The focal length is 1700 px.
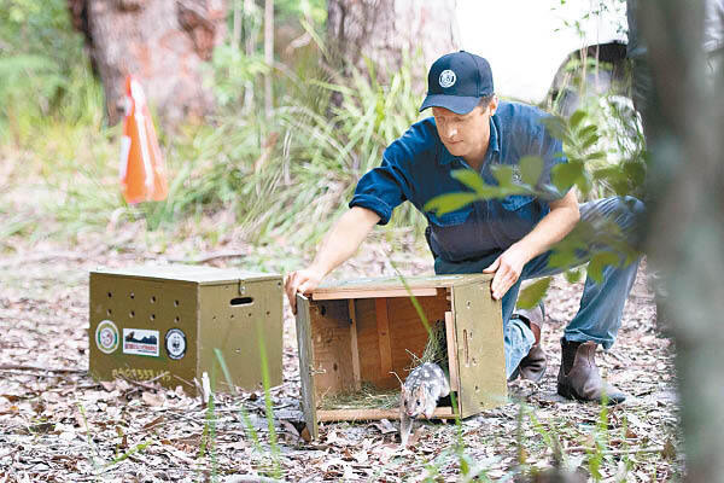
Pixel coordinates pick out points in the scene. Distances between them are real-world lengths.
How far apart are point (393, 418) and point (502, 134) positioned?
1.11 m

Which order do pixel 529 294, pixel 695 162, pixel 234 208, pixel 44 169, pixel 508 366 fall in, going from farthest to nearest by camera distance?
pixel 44 169
pixel 234 208
pixel 508 366
pixel 529 294
pixel 695 162

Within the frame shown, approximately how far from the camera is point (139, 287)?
6.39m

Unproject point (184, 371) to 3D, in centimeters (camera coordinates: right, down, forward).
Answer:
(-65, 47, 619)

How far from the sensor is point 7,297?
32.0 feet

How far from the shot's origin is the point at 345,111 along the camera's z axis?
11304 mm

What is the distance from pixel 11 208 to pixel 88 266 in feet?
9.18

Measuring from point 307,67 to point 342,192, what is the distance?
5.32ft

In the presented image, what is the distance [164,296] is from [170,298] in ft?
0.15

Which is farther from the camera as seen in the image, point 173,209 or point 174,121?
point 174,121

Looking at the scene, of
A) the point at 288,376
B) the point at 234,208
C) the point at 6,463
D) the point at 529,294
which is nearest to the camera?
the point at 529,294

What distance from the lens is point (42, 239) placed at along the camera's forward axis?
12290 millimetres

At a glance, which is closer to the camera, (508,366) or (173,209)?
(508,366)

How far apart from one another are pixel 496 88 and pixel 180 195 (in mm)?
2839

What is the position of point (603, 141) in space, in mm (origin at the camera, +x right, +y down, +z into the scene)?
(1259, -518, 8833)

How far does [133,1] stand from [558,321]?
30.5 ft

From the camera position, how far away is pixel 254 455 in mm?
4935

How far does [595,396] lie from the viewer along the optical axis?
18.8 feet

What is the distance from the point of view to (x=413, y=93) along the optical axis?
1101 cm

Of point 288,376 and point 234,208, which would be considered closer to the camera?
point 288,376

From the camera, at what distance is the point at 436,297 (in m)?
6.02

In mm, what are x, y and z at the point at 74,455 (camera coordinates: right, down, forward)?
(-840, 625, 4953)

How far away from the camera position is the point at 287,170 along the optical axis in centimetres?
1125
